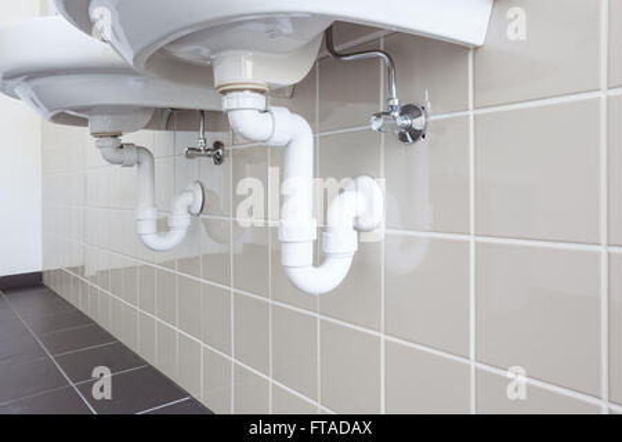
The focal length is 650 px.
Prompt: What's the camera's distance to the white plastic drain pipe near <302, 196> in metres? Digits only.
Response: 0.821

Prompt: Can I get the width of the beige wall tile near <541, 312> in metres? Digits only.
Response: 0.163

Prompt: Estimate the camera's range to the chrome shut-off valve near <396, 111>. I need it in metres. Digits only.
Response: 0.821

